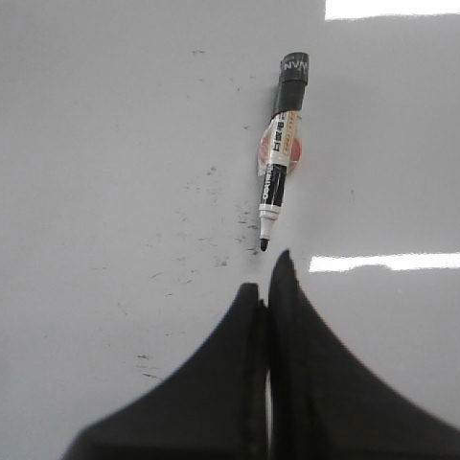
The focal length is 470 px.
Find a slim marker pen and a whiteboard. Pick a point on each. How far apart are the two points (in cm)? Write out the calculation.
Slim marker pen: at (280, 154), depth ≈ 31.9 cm
Whiteboard: at (80, 144), depth ≈ 35.1 cm
Gap in the image plane ≈ 14.8 cm
Depth gap = 35.1 - 31.9 = 3.2 cm
Straight-line distance = √(gap in the image plane² + depth gap²) = √(14.8² + 3.2²) = 15.1 cm
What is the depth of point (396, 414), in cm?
6.5
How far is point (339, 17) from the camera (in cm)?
36.7
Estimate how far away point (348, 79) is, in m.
0.36
